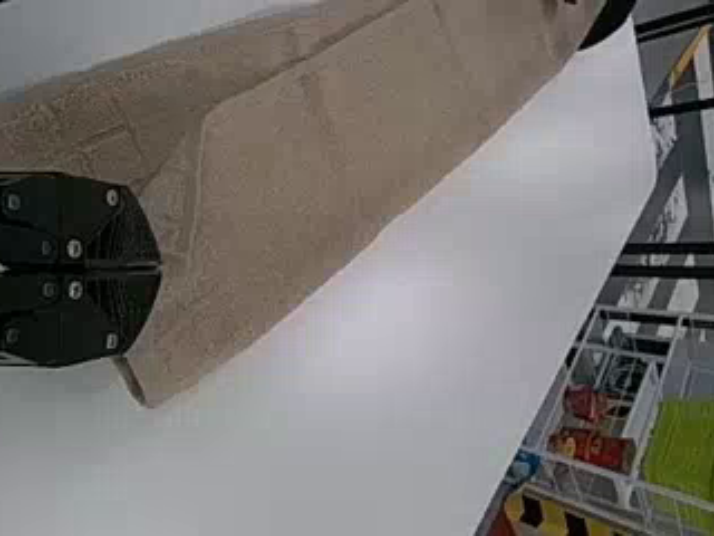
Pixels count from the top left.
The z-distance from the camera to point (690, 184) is 4484 mm.
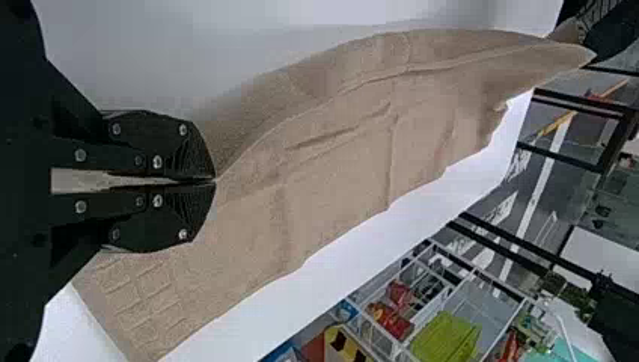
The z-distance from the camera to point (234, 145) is 317 mm.
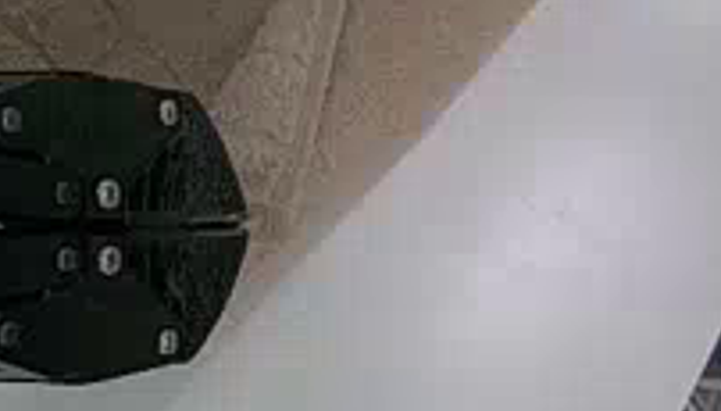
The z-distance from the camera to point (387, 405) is 350 mm.
